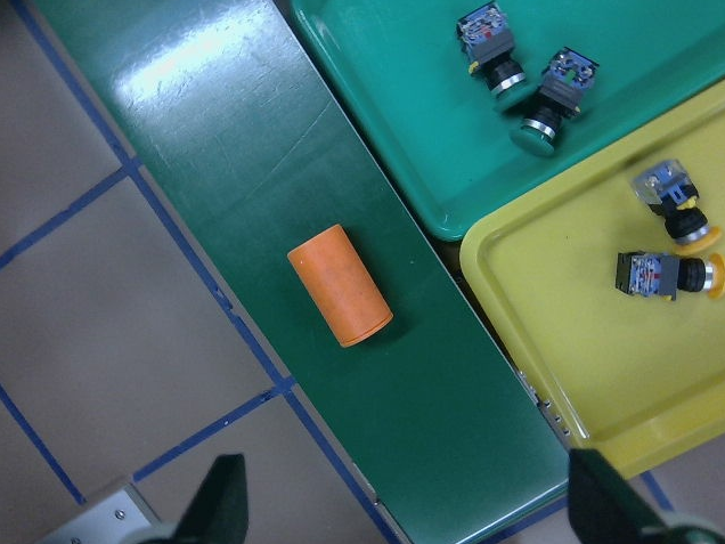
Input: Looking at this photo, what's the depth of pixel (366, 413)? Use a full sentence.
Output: In this image, the depth of pixel (366, 413) is roughly 42.7cm.
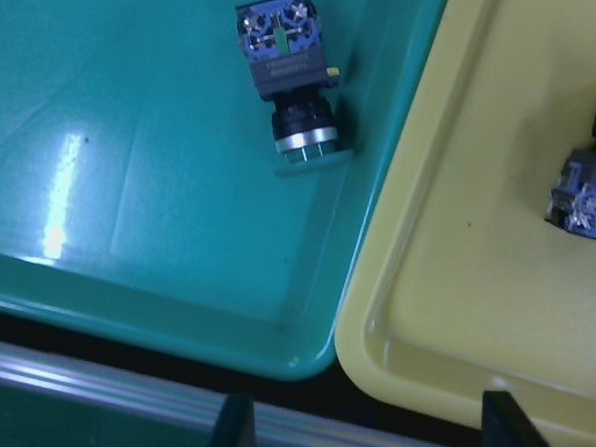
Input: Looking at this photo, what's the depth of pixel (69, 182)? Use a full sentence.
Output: In this image, the depth of pixel (69, 182) is roughly 27.6cm.
